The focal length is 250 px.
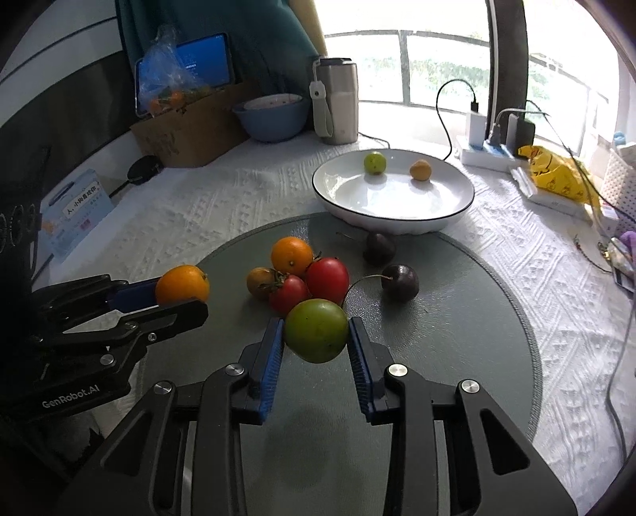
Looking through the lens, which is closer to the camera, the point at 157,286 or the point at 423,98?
the point at 157,286

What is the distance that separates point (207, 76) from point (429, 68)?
64.07 inches

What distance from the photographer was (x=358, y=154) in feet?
0.99

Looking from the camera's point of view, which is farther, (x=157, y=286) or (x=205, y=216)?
(x=205, y=216)

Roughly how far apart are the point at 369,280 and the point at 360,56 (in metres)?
1.98

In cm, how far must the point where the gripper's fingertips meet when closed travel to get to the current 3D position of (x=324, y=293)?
3.7

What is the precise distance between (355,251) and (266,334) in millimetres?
130

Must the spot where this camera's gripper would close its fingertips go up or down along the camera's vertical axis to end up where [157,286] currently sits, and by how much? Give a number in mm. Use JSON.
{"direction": "up", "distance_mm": 19}

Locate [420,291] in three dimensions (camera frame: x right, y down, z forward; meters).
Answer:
(0.080, 0.024, 0.172)

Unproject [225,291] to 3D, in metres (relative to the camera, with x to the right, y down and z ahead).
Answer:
(-0.076, 0.027, 0.200)

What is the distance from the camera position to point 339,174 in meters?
0.29

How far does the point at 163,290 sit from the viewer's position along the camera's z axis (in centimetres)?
12.8

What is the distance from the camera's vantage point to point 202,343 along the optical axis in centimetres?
16.6

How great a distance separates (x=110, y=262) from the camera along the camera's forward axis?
262 millimetres

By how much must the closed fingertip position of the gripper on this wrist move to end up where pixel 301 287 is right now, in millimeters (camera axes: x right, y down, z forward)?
(-10, -18, 33)

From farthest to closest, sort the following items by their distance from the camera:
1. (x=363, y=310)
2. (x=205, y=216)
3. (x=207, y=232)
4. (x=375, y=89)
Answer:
1. (x=375, y=89)
2. (x=205, y=216)
3. (x=207, y=232)
4. (x=363, y=310)

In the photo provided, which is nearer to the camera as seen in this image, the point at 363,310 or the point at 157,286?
the point at 157,286

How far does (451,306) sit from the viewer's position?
0.16 meters

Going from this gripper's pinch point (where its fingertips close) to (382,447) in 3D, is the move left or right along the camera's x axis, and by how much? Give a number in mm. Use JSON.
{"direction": "right", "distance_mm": 36}

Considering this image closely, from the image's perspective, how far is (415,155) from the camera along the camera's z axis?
28.6cm

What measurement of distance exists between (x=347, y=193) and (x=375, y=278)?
0.12m

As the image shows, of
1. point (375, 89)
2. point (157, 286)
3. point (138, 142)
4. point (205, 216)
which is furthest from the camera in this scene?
point (375, 89)

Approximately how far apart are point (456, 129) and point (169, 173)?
1707mm

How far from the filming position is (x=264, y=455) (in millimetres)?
107

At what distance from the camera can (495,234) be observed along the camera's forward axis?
20.1cm

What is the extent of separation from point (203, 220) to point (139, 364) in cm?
19.3

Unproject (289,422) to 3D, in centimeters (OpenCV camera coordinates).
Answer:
(-1.5, 9.6, 12.1)
